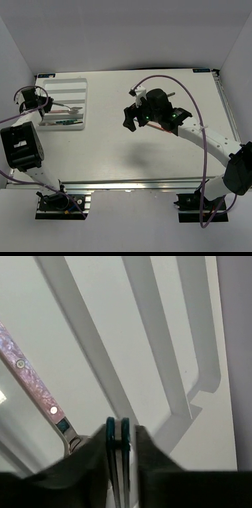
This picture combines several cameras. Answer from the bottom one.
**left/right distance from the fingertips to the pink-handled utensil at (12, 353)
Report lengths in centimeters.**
left: 8.1cm

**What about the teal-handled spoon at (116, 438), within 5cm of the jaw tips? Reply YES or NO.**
YES

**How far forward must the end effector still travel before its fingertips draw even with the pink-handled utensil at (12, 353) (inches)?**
2.4in

